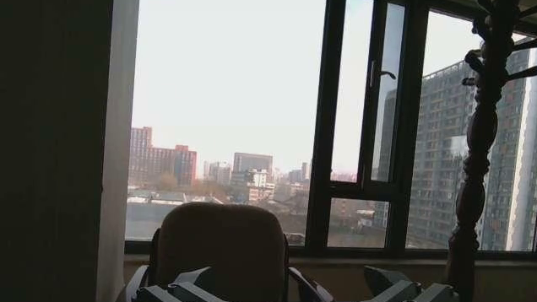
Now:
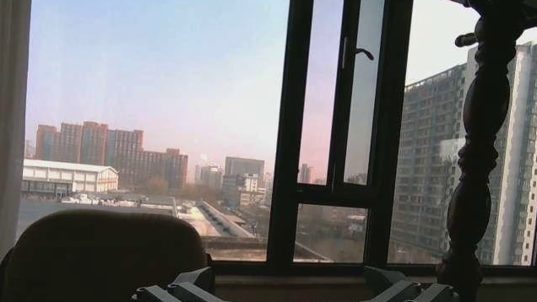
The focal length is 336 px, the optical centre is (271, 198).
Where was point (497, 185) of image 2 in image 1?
[510, 178]
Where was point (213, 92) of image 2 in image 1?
[221, 87]
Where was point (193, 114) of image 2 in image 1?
[202, 109]
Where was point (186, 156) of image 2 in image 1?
[194, 152]
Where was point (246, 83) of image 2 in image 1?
[255, 78]
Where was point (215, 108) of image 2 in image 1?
[224, 103]
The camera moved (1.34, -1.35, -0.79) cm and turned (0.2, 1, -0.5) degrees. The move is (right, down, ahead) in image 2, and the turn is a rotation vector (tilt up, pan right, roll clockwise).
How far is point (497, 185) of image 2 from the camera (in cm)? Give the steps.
Match in image 1: (510, 178)
Lens distortion: small
Corrected for the turn = (510, 178) rotated by (-0.2, -1, 0.5) degrees = (501, 181)
Shift in x = 501 - 497 = 4 px, too small to triangulate
Estimated depth ≈ 192.4 cm
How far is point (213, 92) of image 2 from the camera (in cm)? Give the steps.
Match in image 1: (221, 87)
Lens distortion: small
Corrected for the turn = (221, 87) rotated by (-0.2, -1, 0.5) degrees = (216, 88)
Shift in y = 88 - 92 = -4 px, too small to triangulate
Estimated depth ≈ 135.4 cm
